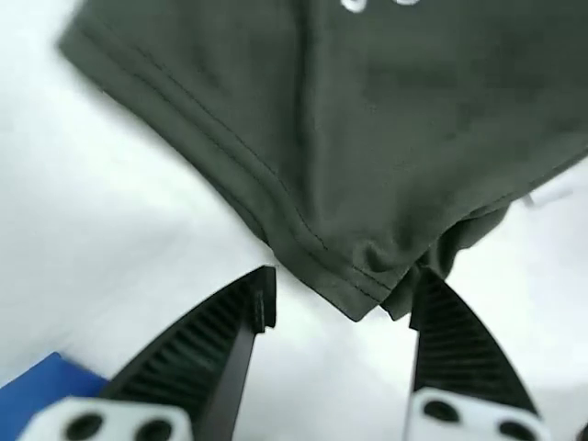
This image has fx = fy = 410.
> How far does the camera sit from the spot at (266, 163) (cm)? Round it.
approximately 16cm
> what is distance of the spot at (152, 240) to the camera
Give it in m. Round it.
approximately 0.18m
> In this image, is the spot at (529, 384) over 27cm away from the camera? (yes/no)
no
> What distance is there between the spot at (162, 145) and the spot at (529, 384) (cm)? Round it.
approximately 21cm
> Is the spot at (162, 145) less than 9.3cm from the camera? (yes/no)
no
